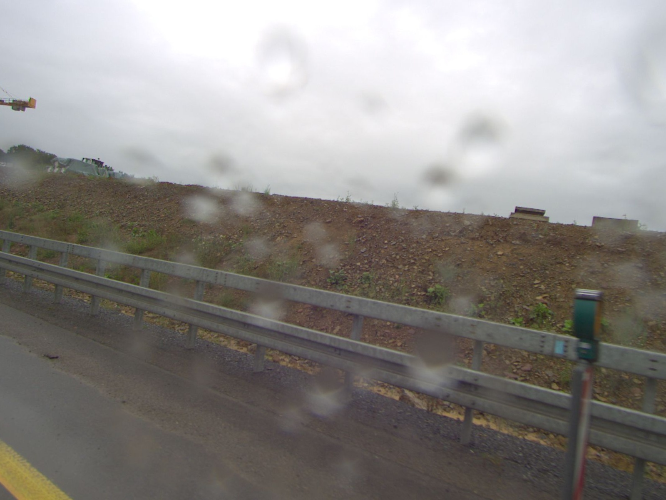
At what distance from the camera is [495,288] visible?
10079 mm

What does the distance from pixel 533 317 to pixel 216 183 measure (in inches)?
645

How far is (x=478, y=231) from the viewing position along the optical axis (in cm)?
1272

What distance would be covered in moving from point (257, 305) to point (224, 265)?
3.08m

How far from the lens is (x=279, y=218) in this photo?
16.4 metres

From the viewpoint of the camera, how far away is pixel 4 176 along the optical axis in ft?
109

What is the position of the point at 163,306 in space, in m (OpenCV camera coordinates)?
(-2.35, 0.77, 5.80)

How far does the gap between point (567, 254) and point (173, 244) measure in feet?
43.5

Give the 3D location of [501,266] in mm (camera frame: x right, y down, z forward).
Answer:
(4513, 407, 10797)

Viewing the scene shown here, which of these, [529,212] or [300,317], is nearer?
[300,317]

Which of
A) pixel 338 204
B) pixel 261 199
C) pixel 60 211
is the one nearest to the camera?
pixel 338 204

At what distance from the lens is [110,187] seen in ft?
83.2

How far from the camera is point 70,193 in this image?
84.6 feet

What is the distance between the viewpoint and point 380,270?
1187 centimetres

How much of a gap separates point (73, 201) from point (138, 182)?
3.74 meters

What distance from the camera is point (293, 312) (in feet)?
36.0

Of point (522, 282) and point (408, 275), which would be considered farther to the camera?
point (408, 275)

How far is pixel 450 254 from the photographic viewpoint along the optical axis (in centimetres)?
1166

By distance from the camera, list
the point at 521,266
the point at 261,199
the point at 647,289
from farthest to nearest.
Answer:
1. the point at 261,199
2. the point at 521,266
3. the point at 647,289

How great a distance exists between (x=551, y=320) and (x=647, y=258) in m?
3.66

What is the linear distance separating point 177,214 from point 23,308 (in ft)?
40.4

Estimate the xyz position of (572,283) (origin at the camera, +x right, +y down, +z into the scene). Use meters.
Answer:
(5.77, 0.77, 9.62)

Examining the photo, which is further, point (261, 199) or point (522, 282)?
point (261, 199)
